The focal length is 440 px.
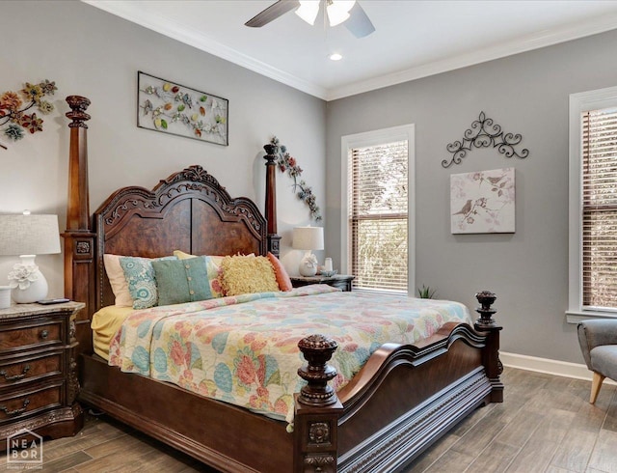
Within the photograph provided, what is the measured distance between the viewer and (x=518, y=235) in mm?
4141

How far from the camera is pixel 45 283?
9.21ft

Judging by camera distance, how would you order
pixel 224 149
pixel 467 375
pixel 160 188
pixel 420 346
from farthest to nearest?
pixel 224 149 > pixel 160 188 > pixel 467 375 > pixel 420 346

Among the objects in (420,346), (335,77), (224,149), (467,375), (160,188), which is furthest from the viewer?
(335,77)

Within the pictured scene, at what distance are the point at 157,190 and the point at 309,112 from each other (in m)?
2.42

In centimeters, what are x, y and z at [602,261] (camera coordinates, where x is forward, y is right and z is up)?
(374, 251, -21)

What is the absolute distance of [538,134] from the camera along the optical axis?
4.05 m

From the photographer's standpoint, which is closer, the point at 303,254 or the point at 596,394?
the point at 596,394

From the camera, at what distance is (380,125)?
5105 mm

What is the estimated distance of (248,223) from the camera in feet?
14.4

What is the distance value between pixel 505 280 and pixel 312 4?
3.07 metres

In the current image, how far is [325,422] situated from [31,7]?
3.28 metres

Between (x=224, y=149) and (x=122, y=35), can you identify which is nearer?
(x=122, y=35)

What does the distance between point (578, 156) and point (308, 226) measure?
277 centimetres

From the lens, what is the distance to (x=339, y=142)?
548cm

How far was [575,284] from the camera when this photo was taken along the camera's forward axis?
382 centimetres

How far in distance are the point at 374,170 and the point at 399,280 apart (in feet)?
4.37

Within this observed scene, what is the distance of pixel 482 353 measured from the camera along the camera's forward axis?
3.23m

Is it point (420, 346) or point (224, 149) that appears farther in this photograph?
point (224, 149)

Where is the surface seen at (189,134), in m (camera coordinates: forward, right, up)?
(3.98, -1.08, 0.93)

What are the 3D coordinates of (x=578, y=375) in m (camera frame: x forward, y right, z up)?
(3.76, 2.33, -1.20)

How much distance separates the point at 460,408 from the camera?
2754 mm

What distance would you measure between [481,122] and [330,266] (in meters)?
2.17
